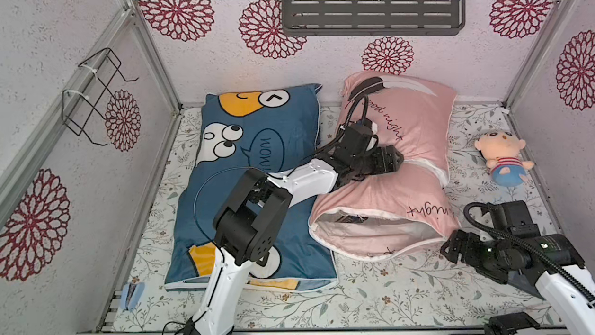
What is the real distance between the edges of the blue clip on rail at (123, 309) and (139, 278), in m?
0.070
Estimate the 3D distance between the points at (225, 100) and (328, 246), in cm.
57.1
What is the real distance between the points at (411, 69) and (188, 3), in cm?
71.7
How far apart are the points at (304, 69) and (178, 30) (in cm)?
40.0
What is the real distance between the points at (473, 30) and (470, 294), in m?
0.743
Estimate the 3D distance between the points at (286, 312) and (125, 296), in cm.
37.2
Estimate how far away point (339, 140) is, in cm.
79.9
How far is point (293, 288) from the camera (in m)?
0.847
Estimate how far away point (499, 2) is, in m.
0.998
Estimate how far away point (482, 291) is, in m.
0.844
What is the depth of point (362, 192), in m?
0.882
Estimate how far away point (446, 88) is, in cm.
119.5
